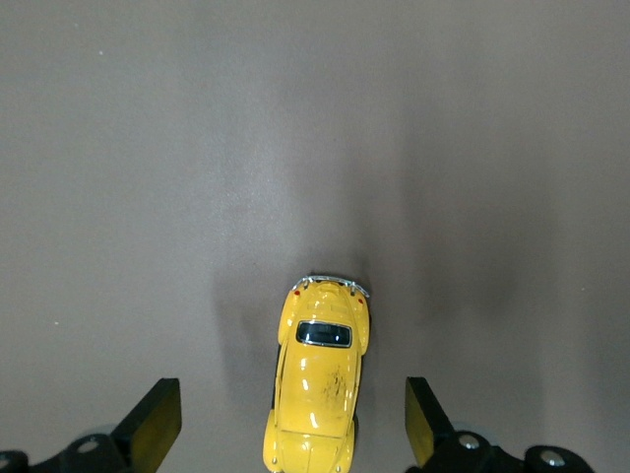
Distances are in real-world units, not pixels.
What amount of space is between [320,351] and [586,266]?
0.148 meters

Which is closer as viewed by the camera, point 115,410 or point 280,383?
point 280,383

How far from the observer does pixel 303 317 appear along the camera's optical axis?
178 millimetres

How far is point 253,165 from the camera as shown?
0.202m

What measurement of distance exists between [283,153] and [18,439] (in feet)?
0.731

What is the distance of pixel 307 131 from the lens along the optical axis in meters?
0.199

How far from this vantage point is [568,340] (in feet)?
0.664

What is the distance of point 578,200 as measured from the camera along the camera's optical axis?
197 millimetres

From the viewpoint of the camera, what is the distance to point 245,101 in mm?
200

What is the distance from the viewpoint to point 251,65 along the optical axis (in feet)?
0.650

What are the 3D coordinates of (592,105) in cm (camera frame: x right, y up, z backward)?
(14.0, 6.9, -19.3)

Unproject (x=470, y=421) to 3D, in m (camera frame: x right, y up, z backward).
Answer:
(0.083, -0.099, -0.208)

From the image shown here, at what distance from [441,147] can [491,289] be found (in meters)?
0.080

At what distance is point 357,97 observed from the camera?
0.197 m

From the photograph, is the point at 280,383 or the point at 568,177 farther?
the point at 568,177

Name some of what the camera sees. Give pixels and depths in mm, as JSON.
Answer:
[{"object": "yellow beetle car", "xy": [317, 389], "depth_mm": 169}]

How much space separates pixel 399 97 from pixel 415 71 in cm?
1.5
